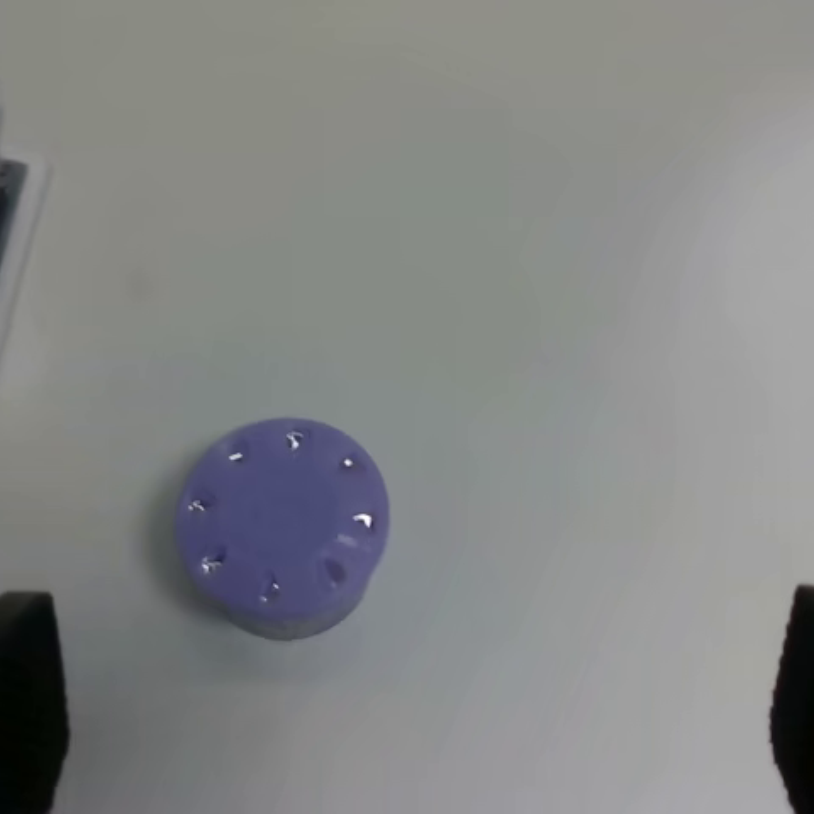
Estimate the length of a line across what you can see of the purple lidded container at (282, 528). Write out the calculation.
Actual size ≈ 7.5 cm
Edge pixels: (185, 479), (375, 569)
Size in pixels = √((375 − 185)² + (569 − 479)²) = 210 px
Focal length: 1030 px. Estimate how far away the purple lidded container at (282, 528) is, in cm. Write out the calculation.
Distance = focal length × actual size ÷ size in pixels = 1030 × 7.5 ÷ 210 = 36.8 cm
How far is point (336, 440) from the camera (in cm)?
38.0
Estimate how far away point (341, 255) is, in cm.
48.6
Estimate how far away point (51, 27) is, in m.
0.54
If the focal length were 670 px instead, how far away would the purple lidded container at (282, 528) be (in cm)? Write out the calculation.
Distance = focal length × actual size ÷ size in pixels = 670 × 7.5 ÷ 210 = 23.9 cm
